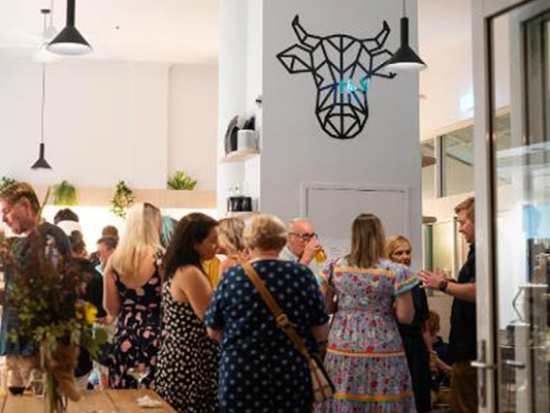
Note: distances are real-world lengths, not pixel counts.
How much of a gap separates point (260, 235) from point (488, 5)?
1228 millimetres

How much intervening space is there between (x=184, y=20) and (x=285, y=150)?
19.5 feet

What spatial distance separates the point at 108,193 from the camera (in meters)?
14.9

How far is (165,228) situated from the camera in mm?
5960

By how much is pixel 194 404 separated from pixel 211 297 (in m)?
0.55

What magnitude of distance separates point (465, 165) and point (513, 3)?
31.5 ft

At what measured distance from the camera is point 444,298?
27.8 ft

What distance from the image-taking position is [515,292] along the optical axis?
120 inches

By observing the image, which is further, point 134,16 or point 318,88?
point 134,16

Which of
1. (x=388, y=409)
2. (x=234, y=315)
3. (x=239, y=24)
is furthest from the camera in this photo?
(x=239, y=24)

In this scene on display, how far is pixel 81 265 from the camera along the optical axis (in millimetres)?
2687

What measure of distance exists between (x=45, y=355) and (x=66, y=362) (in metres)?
0.08

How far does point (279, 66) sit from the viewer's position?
7.44 m

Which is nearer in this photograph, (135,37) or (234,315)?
(234,315)

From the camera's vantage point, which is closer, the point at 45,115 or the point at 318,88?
the point at 318,88

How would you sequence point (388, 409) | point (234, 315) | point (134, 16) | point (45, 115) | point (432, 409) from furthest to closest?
1. point (45, 115)
2. point (134, 16)
3. point (432, 409)
4. point (388, 409)
5. point (234, 315)

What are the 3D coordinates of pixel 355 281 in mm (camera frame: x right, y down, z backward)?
(413, 386, -4635)

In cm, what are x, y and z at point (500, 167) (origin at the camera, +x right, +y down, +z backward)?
(77, -13, -311)

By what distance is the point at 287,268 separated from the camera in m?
3.56

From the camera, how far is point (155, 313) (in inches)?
176

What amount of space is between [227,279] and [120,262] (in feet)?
3.07

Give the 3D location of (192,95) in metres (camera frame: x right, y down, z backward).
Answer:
(-1.48, -2.00, -15.90)

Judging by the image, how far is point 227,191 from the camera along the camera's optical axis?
8.34 metres
